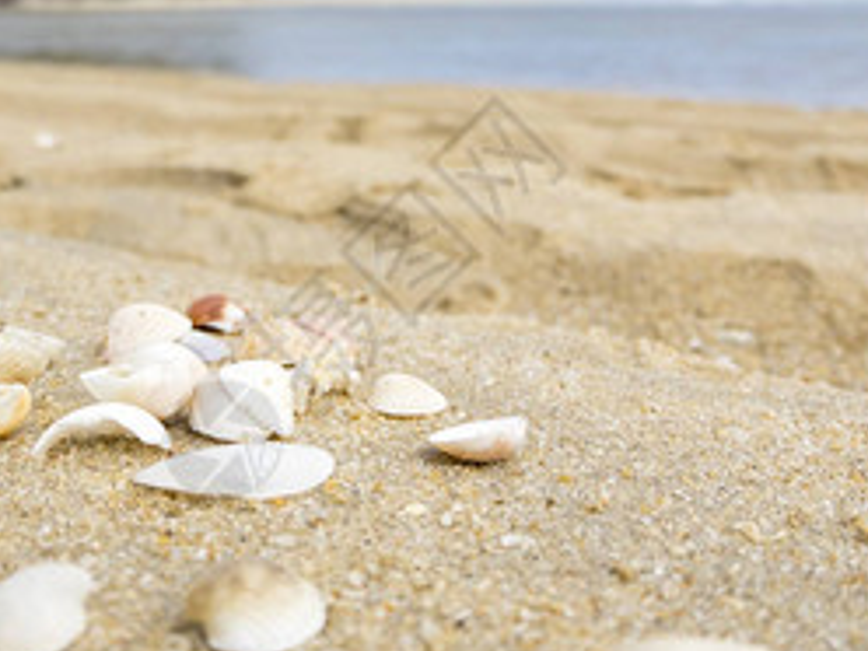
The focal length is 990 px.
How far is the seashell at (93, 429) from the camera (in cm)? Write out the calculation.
Endpoints: (31, 450), (172, 443)
Real size ≈ 2.7 cm
Size in the image = sqrt((172 - 31)^2 + (450 - 443)^2) = 141 px
Distance = focal length * real size / size in the image = 990 * 2.7 / 141 = 19.0 cm
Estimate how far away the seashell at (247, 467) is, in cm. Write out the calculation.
Endpoints: (136, 473), (333, 473)
Real size ≈ 3.6 cm
Size in the image = 333 - 136 = 197 px
Distance = focal length * real size / size in the image = 990 * 3.6 / 197 = 18.1 cm
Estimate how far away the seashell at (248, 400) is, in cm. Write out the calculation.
Endpoints: (188, 408), (295, 407)
Real size ≈ 2.1 cm
Size in the image = sqrt((295 - 188)^2 + (408 - 407)^2) = 107 px
Distance = focal length * real size / size in the image = 990 * 2.1 / 107 = 19.4 cm
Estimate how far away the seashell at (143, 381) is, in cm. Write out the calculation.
Endpoints: (84, 372), (189, 401)
Real size ≈ 2.2 cm
Size in the image = sqrt((189 - 84)^2 + (401 - 372)^2) = 109 px
Distance = focal length * real size / size in the image = 990 * 2.2 / 109 = 20.0 cm
